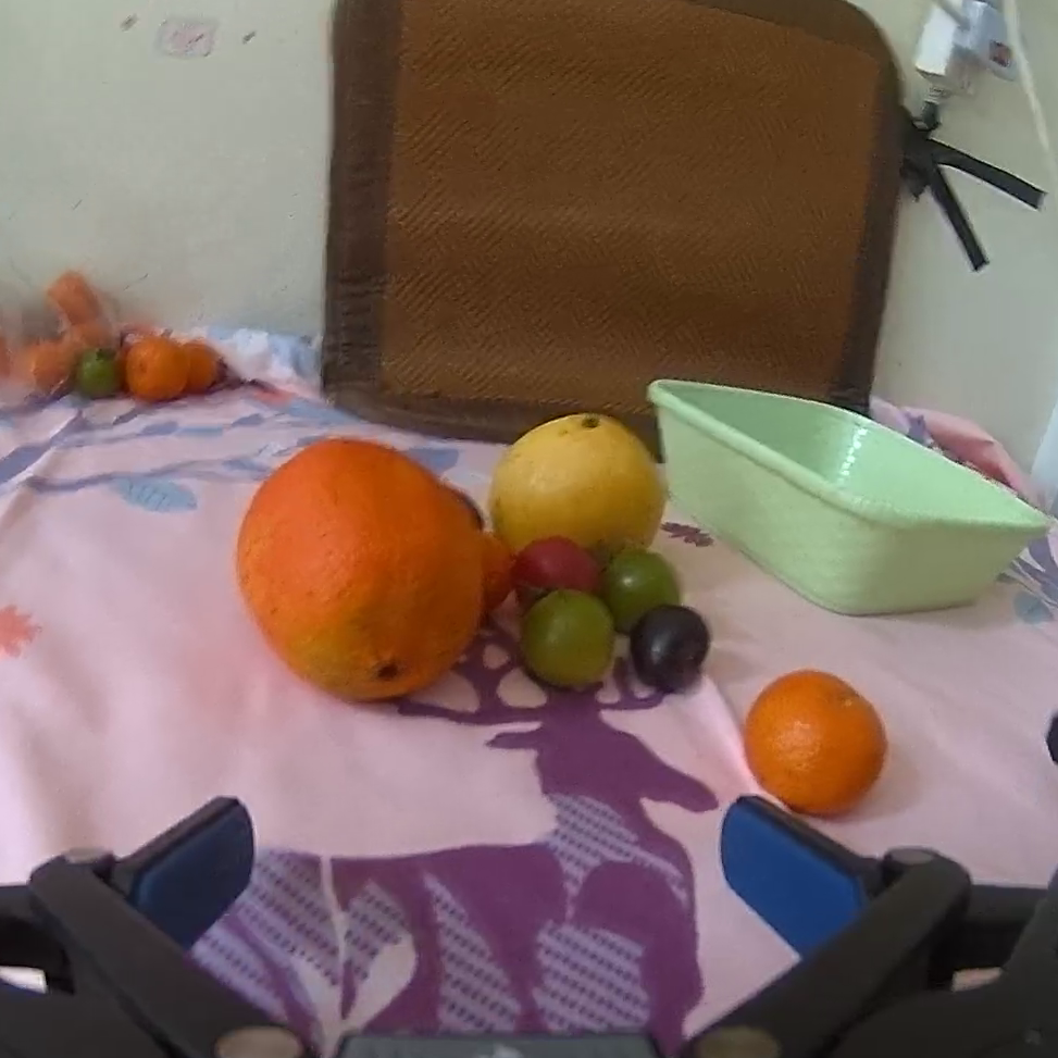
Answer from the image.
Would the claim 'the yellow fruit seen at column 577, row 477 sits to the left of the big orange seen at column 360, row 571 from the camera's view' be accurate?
no
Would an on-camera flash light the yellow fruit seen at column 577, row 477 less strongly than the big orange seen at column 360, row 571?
yes
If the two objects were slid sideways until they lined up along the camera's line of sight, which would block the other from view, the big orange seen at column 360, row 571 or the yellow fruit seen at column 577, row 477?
the big orange
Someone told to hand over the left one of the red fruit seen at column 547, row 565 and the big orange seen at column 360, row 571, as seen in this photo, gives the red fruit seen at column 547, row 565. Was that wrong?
yes
